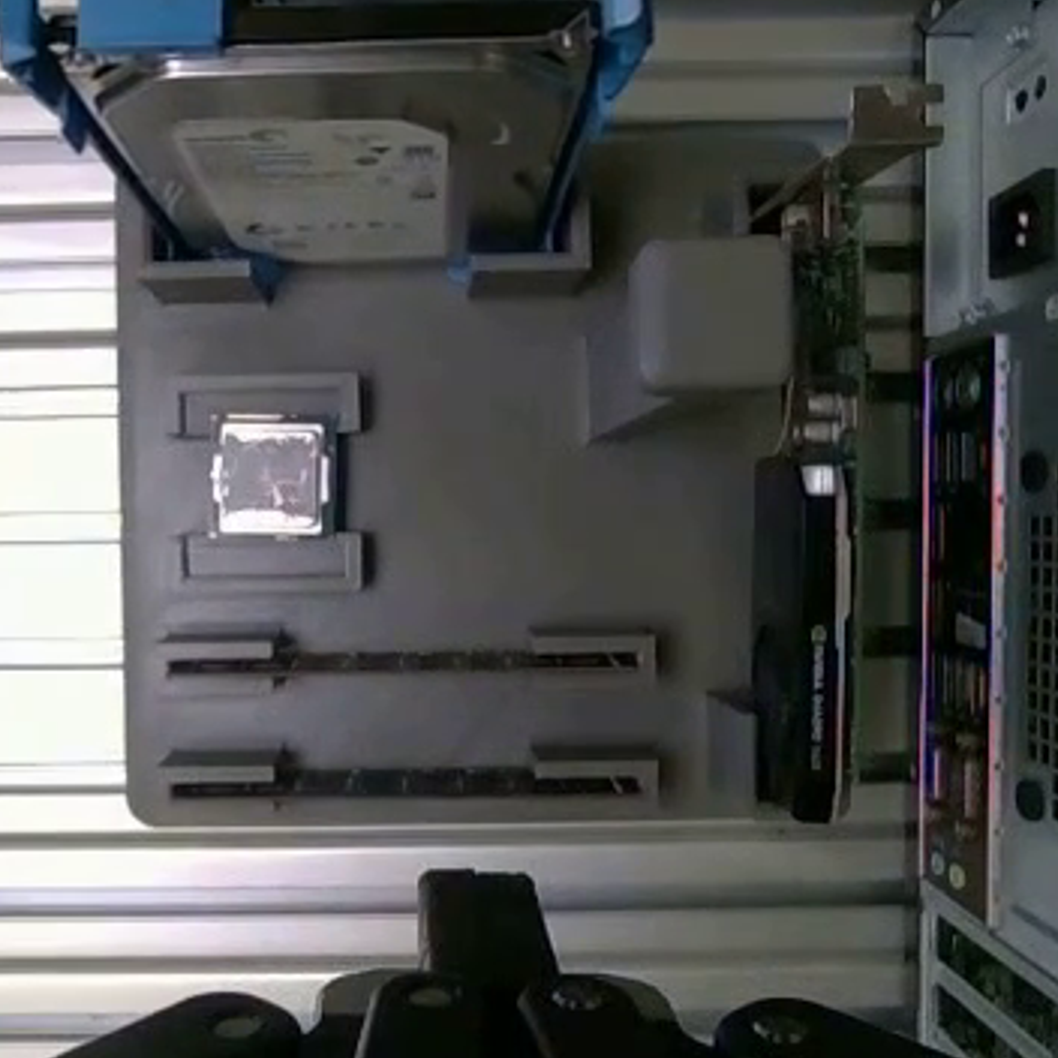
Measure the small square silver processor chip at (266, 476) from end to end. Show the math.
Real size ~ 3.5 cm
Endpoints: (211, 476), (332, 476)
Size in pixels = 332 - 211 = 121 px
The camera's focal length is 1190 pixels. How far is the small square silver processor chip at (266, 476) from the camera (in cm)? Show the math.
Depth = focal length * real size / size in pixels = 1190 * 3.5 / 121 = 34.4 cm
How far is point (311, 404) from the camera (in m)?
0.35
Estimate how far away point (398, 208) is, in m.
0.30
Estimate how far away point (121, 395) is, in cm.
36.1
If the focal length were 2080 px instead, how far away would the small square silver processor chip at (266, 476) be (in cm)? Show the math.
Depth = focal length * real size / size in pixels = 2080 * 3.5 / 121 = 60.2 cm
